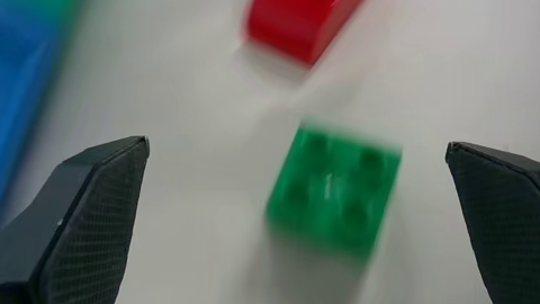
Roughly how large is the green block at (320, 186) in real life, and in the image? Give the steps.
True size ≈ 3.2 cm
Edge pixels: (279, 173), (386, 207)
Size in the image = √((386 - 279)² + (207 - 173)²) = 112 px
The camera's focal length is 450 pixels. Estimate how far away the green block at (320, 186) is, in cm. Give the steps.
Depth = focal length × true size / size in the image = 450 × 3.2 / 112 = 12.9 cm
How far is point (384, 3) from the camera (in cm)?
19.1
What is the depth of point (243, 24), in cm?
19.5
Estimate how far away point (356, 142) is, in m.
0.132
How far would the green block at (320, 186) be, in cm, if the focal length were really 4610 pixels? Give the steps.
Depth = focal length × true size / size in the image = 4610 × 3.2 / 112 = 131.7 cm
